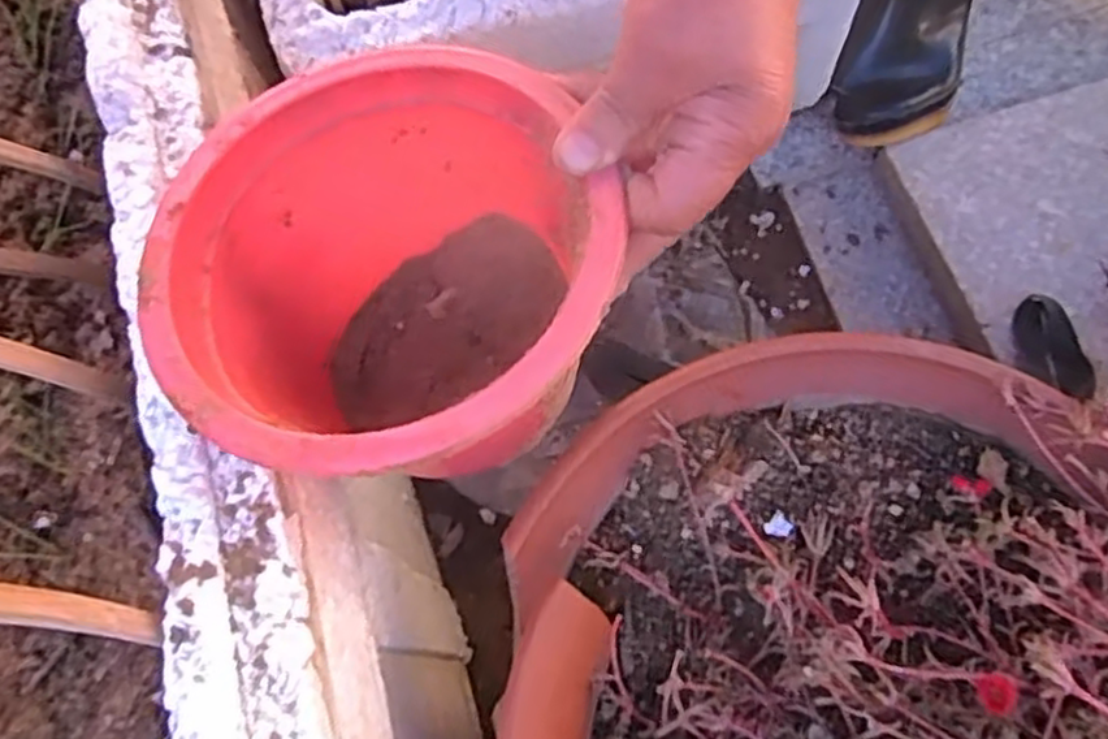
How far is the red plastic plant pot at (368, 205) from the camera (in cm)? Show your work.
Edges: (139, 263), (621, 260)
Actual span ≈ 19.7 cm
Span in pixels = sqrt((621 - 139)^2 + (263 - 260)^2) = 482 px
Focal length ≈ 880 px
Depth = focal length * actual span / span in pixels = 880 * 19.7 / 482 = 36.0 cm
